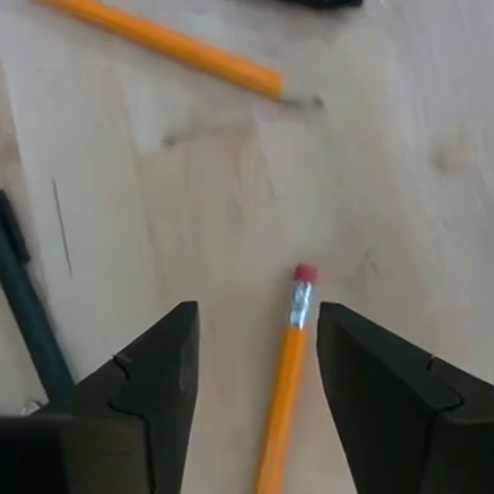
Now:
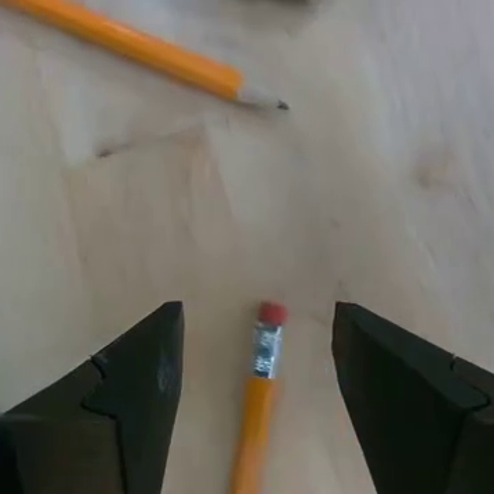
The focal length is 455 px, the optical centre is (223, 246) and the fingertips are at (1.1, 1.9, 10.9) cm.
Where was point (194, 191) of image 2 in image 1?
[243, 175]
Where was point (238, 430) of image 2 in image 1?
[272, 384]
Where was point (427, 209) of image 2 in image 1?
[444, 190]
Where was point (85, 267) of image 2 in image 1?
[151, 238]
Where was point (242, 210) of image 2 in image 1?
[284, 191]
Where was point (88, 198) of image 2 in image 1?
[155, 180]
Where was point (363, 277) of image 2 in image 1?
[386, 249]
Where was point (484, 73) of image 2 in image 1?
out of view
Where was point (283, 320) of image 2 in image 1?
[314, 279]
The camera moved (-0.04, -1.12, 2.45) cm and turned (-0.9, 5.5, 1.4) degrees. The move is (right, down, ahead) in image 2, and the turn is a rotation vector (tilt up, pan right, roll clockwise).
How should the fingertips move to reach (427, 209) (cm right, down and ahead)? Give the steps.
In image 1: (444, 190)
Lens distortion: small
Corrected for the turn = (444, 190) rotated by (0.9, -5.5, -1.4) degrees = (391, 180)
Parallax in x = 391 - 427 = -36 px
Pixels from centre = 391 - 223 = 168 px
Depth = (focal length * move right - pixels from centre * move ahead) / parallax = (455 * (-0.04) - 168 * 2.45) / (-36) = (-18.2 - 411.6) / (-36) = -429.8 / (-36) = 11.9 cm
Right of the camera = (x - centre x) * depth / focal length = (427 - 223) * 11.9 / 455 = 5.3 cm
Down from the camera = (y - centre y) * depth / focal length = (209 - 246) * 11.9 / 455 = -1.0 cm
From the fingertips = (right, down, depth) - fingertips = (5.3, -1.0, 11.9) - (1.1, 1.9, 10.9) = (4.2, -2.9, 1.0) cm
Between the fingers? no
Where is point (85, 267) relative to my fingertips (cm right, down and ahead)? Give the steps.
In image 1: (151, 238)
Lens distortion: small
Corrected for the turn = (151, 238) rotated by (0.9, -5.5, -1.4) degrees = (105, 233)
Parallax in y = 233 - 267 = -34 px
Pixels from centre = 233 - 246 = -13 px
Depth = (focal length * move down - pixels from centre * move ahead) / parallax = (455 * (-1.12) - (-13) * 2.45) / (-34) = (-509.6 - (-31.85)) / (-34) = -477.75 / (-34) = 14.1 cm
Right of the camera = (x - centre x) * depth / focal length = (85 - 223) * 14.1 / 455 = -4.3 cm
Down from the camera = (y - centre y) * depth / focal length = (267 - 246) * 14.1 / 455 = 0.7 cm
From the fingertips = (right, down, depth) - fingertips = (-4.3, 0.7, 14.1) - (1.1, 1.9, 10.9) = (-5.4, -1.2, 3.2) cm
Between the fingers? no
